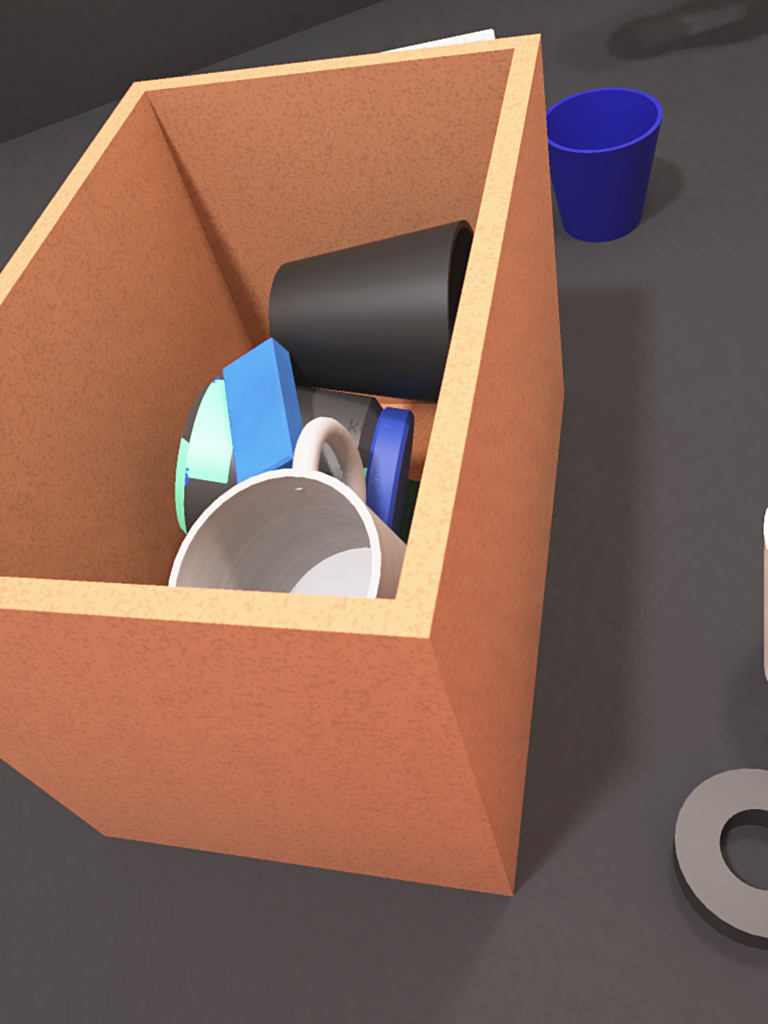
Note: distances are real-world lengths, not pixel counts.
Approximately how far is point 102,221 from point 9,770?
0.935 ft

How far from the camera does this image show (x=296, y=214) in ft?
1.55

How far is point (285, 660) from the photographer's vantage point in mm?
235

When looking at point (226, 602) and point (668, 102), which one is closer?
point (226, 602)

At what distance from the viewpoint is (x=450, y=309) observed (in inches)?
17.49

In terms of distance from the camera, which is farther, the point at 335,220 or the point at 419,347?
the point at 335,220

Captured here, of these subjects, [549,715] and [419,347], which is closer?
[419,347]

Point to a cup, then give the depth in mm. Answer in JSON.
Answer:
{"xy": [602, 176], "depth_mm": 587}

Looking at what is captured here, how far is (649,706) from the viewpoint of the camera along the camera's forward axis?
41.8cm

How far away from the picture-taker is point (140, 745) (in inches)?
12.36

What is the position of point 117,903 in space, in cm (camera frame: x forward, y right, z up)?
(41.2, -12.4, -18.2)

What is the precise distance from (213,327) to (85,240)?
12.3cm

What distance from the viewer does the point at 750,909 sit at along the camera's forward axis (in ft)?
1.12

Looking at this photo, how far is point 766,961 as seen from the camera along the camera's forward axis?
0.34 m

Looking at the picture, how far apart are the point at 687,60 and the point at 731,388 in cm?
40.1

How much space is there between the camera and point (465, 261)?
42.9 centimetres

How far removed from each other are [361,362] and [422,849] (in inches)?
8.11

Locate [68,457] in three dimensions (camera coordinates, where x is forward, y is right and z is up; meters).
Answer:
(0.382, -0.136, 0.023)
